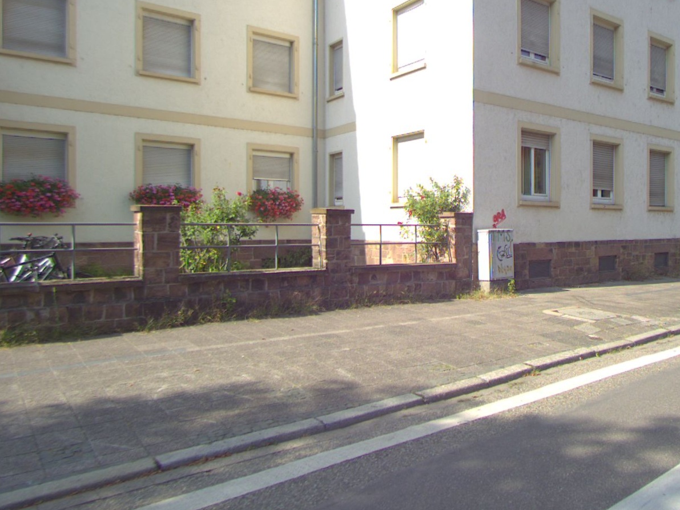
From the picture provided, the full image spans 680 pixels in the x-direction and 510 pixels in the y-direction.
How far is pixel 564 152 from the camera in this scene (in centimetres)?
1270

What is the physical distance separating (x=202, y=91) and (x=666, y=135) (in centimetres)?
1263

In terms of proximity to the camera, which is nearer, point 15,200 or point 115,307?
point 115,307

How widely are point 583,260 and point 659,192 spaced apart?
4.29 meters

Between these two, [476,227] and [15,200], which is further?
[15,200]

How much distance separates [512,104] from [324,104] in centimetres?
615

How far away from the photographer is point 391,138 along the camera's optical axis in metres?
13.5

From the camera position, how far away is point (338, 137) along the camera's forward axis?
611 inches

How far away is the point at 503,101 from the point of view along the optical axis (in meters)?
11.5

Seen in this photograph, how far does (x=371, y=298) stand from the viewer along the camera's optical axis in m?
9.91

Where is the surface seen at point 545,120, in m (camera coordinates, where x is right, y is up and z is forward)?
(4.64, 2.91, 12.29)

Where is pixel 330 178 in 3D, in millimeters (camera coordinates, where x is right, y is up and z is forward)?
(-235, 2092, 16062)

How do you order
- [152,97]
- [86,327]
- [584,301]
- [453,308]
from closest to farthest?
[86,327], [453,308], [584,301], [152,97]

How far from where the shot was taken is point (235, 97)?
48.5 feet

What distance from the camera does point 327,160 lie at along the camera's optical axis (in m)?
16.1

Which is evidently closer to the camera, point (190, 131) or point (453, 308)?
point (453, 308)

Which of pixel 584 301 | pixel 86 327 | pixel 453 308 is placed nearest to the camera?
pixel 86 327

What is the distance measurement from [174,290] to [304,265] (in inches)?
85.2

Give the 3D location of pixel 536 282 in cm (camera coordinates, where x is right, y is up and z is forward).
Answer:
(437, -59, 1223)

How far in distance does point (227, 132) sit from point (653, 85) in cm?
1181

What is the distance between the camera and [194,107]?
46.8 ft

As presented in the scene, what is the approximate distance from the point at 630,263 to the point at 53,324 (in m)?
13.0

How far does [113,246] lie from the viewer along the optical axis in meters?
7.96
